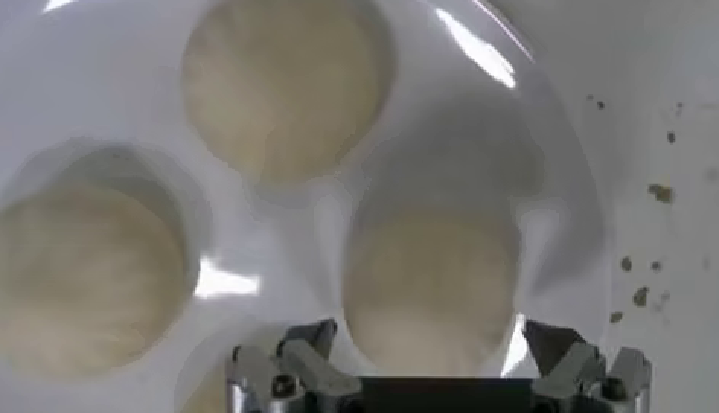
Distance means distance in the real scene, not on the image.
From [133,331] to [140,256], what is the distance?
30 millimetres

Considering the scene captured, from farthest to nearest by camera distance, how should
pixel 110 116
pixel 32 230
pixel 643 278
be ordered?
pixel 643 278 > pixel 110 116 > pixel 32 230

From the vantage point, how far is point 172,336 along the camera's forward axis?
0.240 m

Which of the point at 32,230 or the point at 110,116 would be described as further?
the point at 110,116

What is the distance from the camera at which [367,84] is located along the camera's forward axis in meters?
0.223

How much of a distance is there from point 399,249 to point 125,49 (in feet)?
0.472

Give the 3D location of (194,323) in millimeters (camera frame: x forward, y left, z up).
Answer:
(240, 76, -55)

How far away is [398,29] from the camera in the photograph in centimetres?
22.1

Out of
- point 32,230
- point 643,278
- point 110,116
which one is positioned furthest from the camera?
point 643,278

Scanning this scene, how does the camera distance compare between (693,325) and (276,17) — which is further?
(693,325)

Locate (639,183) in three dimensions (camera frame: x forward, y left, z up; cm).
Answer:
(24.5, -14.5, 1.2)

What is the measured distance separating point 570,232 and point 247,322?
0.537 ft

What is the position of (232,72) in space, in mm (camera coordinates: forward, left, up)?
(213, 52, 56)

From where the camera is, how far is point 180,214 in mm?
235

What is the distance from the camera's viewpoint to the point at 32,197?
0.689 feet

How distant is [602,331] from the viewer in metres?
0.248

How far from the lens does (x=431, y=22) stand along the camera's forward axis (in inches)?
8.61

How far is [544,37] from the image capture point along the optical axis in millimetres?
238

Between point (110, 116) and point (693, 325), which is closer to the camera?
point (110, 116)

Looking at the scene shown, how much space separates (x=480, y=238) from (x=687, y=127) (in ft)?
0.419

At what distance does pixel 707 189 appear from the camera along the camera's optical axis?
247 mm

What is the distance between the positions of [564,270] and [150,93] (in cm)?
21.1

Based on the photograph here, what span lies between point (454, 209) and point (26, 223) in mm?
176
